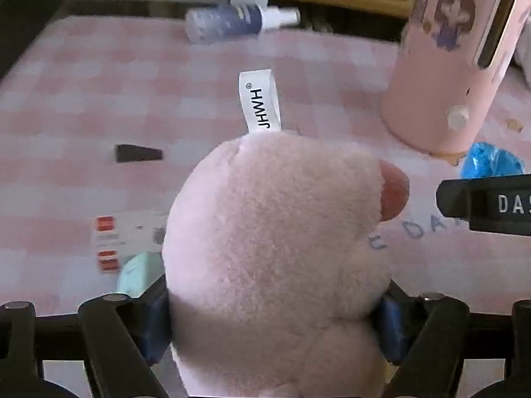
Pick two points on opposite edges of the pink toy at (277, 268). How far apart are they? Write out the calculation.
Real size ≈ 6.2 cm
Edge pixels: (162, 254), (388, 283)
Size in the image = sqrt((388 - 162)^2 + (283 - 254)^2) = 228 px
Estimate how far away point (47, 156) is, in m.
0.285
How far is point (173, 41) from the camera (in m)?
0.419
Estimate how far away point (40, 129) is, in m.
0.303
